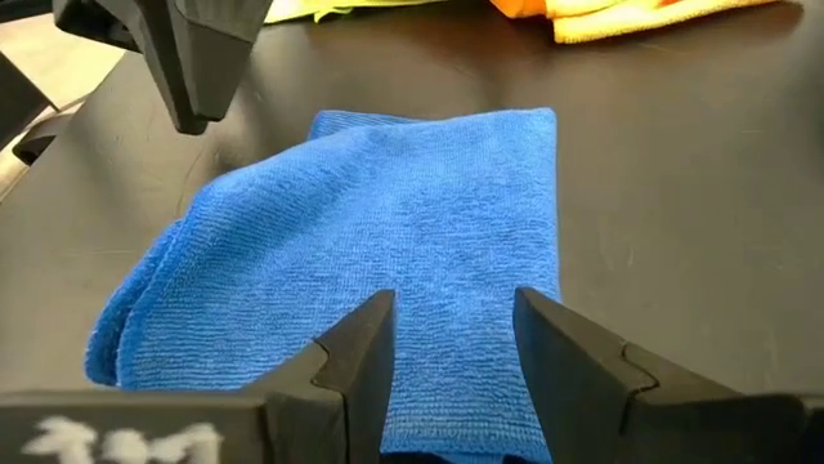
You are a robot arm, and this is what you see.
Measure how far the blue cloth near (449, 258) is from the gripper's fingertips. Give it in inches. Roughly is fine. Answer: roughly 2 inches
